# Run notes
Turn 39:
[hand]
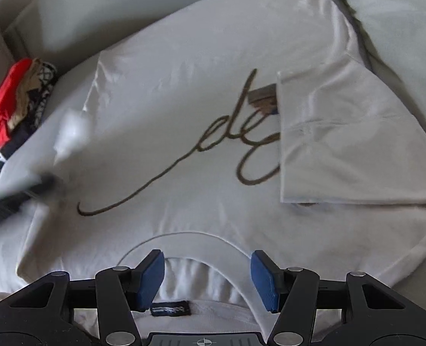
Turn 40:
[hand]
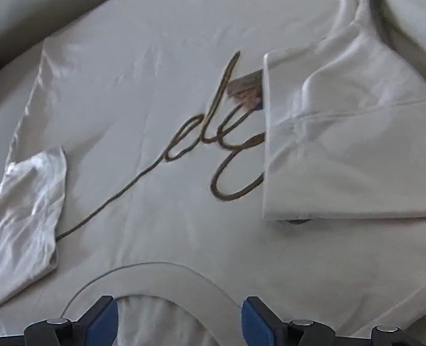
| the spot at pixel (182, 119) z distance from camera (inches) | 12 |
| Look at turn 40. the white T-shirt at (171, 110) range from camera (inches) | 13 |
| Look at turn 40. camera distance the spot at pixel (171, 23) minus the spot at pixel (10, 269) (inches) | 5 |
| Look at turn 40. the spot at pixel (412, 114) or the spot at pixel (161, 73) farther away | spot at pixel (161, 73) |
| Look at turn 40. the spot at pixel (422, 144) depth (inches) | 8 |
